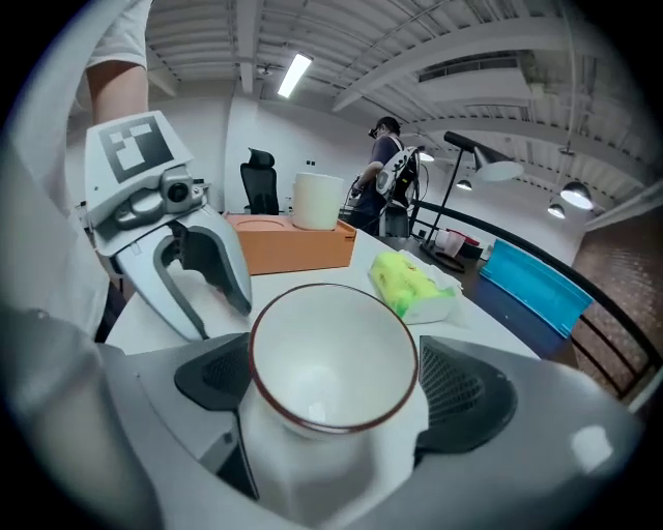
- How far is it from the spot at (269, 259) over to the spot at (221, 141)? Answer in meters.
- 3.927 meters
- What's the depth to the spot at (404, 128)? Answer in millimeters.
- 3181 millimeters
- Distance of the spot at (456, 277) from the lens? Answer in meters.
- 0.398 meters
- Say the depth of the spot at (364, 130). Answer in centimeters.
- 340.8 centimeters
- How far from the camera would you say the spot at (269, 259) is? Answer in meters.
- 0.245 meters
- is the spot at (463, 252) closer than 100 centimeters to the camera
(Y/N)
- Y
